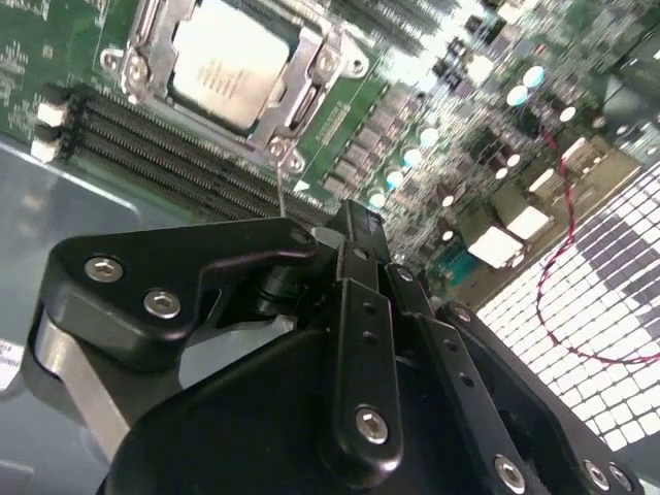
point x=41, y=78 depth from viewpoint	18.9 cm
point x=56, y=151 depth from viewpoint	19.4 cm
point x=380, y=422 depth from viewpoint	6.4 cm
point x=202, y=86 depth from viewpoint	18.1 cm
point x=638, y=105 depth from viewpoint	17.4 cm
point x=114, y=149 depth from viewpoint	20.6 cm
